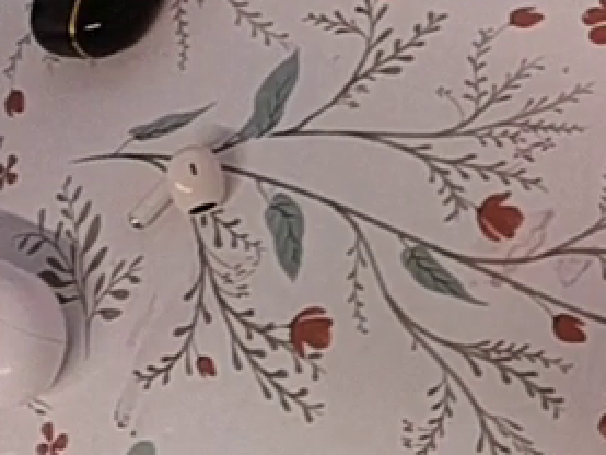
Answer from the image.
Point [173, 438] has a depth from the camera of 188 mm.
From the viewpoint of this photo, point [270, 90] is 207 mm away.
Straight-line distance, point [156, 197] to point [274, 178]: 35 mm.
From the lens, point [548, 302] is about 160 mm away.
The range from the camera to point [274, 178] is 198 mm.
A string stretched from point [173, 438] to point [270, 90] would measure 97 mm.
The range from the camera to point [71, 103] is 238 mm.
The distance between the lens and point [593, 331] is 154 mm.
